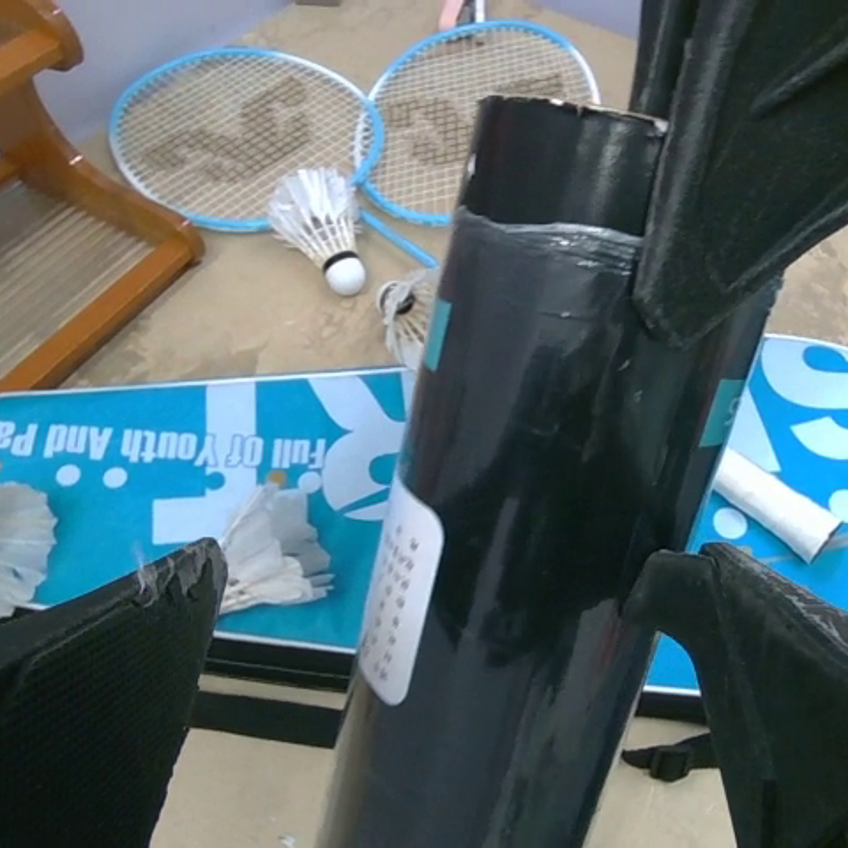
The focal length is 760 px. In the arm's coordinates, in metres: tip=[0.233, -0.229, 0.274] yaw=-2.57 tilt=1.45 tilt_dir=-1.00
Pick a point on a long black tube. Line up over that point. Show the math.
Long black tube: at (571, 416)
Spot straight below the gripper: (467, 559)
Error right in the picture: about 0.019 m
Error up in the picture: about 0.011 m
Picture right, in the arm's axes = (cos(yaw), sin(yaw)) = (cos(-2.57), sin(-2.57)) = (-0.841, -0.541)
Picture up, in the arm's axes = (-sin(yaw), cos(yaw)) = (0.541, -0.841)
Move = error right * picture right + error up * picture up = 0.019 * (-0.841, -0.541) + 0.011 * (0.541, -0.841) = (-0.010, -0.020) m
Target = tip + move = (0.233, -0.229) + (-0.010, -0.020) = (0.223, -0.249) m
Length of the move = sqrt((-0.010)^2 + (-0.020)^2) = 0.022 m
Lined up before moving (within 0.02 m)? 0.022 >= 0.02, so no
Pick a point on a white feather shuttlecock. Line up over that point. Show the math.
White feather shuttlecock: at (269, 543)
Spot straight below the gripper: (467, 559)
Error right in the picture: about -0.105 m
Error up in the picture: about 0.102 m
Picture right, in the arm's axes = (cos(yaw), sin(yaw)) = (cos(-2.57), sin(-2.57)) = (-0.841, -0.541)
Picture up, in the arm's axes = (-sin(yaw), cos(yaw)) = (0.541, -0.841)
Move = error right * picture right + error up * picture up = -0.105 * (-0.841, -0.541) + 0.102 * (0.541, -0.841) = (0.143, -0.029) m
Target = tip + move = (0.233, -0.229) + (0.143, -0.029) = (0.376, -0.258) m
Length of the move = sqrt(0.143^2 + (-0.029)^2) = 0.146 m
Lined up before moving (within 0.02 m)? 0.146 >= 0.02, so no
